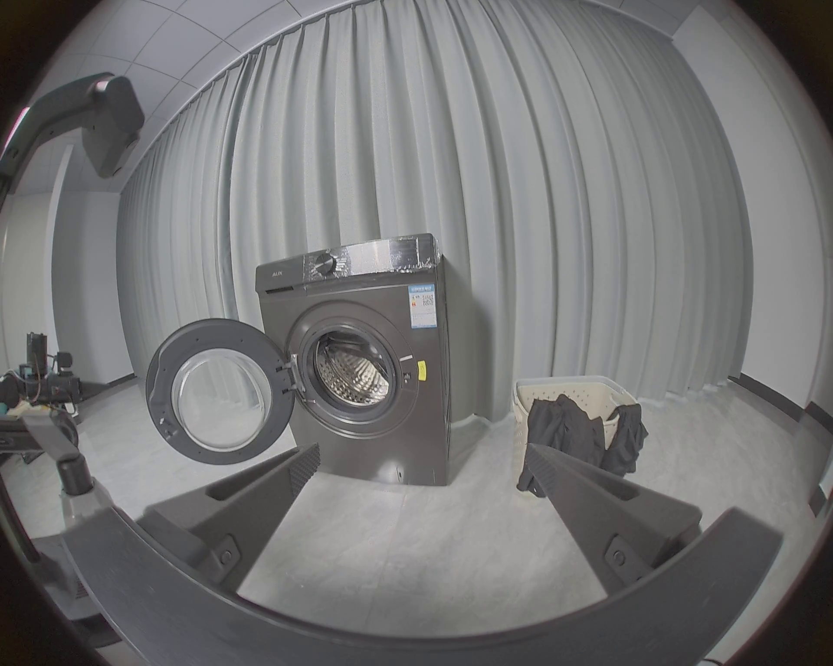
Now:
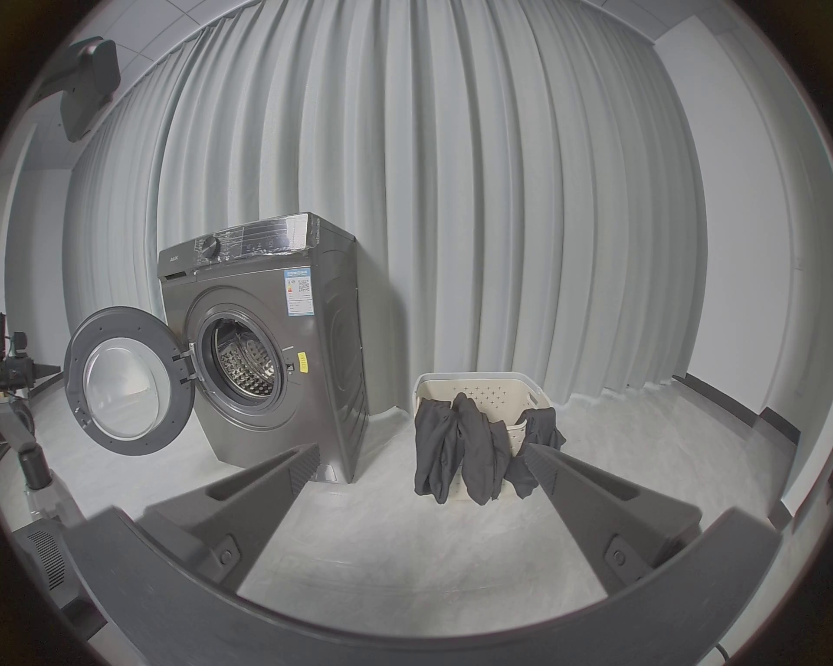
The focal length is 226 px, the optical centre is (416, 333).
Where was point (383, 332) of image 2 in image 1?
[468, 343]
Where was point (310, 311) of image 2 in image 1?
[433, 323]
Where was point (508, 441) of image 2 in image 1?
[603, 436]
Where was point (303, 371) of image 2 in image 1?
[421, 379]
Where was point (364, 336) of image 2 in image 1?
[451, 346]
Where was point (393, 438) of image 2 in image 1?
[478, 443]
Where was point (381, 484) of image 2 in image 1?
[475, 486]
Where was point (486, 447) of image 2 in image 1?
[589, 441]
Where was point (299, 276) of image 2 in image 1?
[423, 291]
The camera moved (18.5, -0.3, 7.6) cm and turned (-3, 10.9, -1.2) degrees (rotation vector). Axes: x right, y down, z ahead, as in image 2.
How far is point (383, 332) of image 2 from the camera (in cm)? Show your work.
Match in image 1: (468, 343)
Lens distortion: small
Corrected for the turn = (468, 343) rotated by (3, -10.9, 1.2) degrees = (424, 332)
Parallax in x = 424 - 383 = 41 px
Pixels from centre = 424 - 416 = 8 px
Depth = (focal length * move right - pixels from centre * move ahead) / parallax = (226 * 18.5 - 8 * 7.6) / 41 = (4181 - 60.8) / 41 = 4120.2 / 41 = 100.5 cm
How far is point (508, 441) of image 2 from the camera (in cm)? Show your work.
Match in image 1: (603, 436)
Lens distortion: too large to triangulate
Estimated depth: about 51.3 cm
